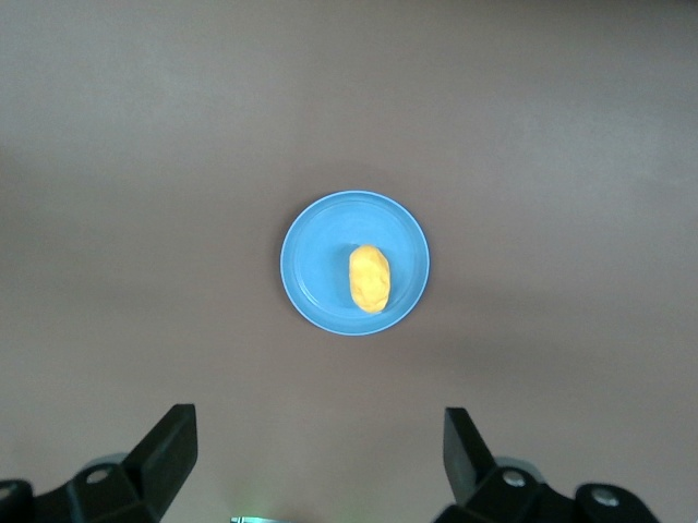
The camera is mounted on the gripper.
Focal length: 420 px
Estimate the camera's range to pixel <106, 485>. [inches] roughly 4.0 inches
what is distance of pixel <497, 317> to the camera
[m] roughly 0.601 metres
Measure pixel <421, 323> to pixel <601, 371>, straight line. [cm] roughly 28.2 centimetres
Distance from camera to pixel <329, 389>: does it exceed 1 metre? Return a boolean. false
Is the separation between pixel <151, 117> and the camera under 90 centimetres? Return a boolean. true
